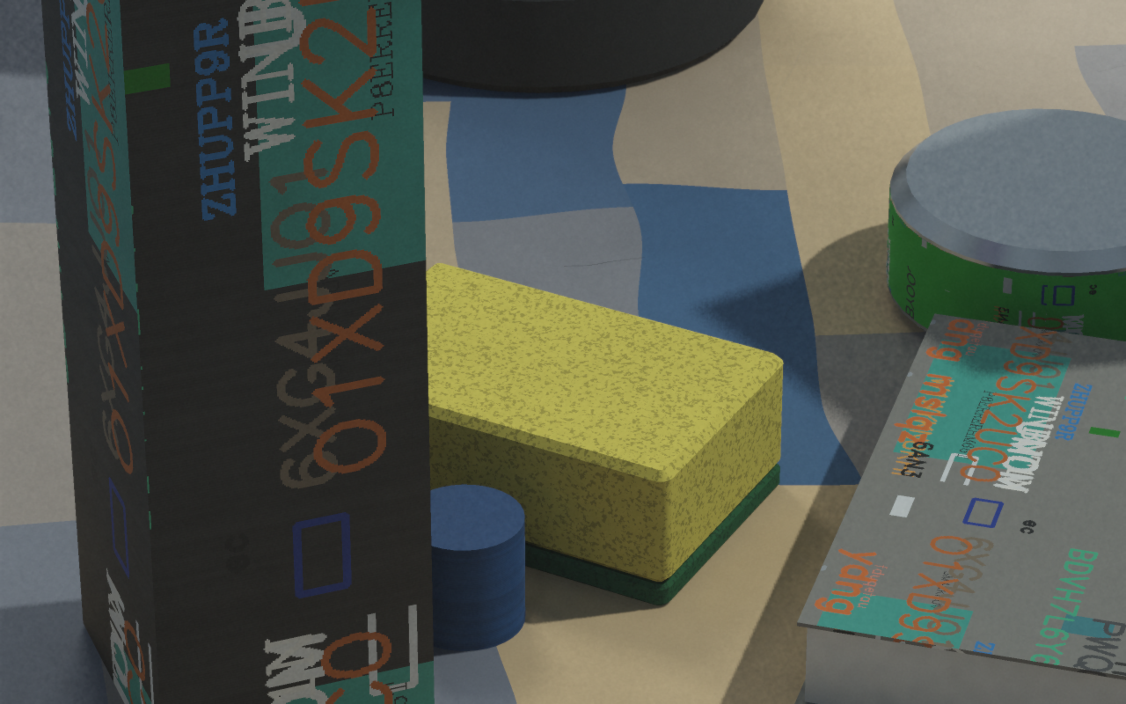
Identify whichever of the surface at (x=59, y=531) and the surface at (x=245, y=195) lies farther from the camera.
surface at (x=59, y=531)

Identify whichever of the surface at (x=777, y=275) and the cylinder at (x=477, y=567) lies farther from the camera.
surface at (x=777, y=275)

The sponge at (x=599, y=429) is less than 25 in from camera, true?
no

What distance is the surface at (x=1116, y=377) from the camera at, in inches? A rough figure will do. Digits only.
43

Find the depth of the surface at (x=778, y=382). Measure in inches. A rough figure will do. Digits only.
43

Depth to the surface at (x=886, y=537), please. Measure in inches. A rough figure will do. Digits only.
41

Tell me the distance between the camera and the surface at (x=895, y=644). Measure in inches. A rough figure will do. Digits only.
40

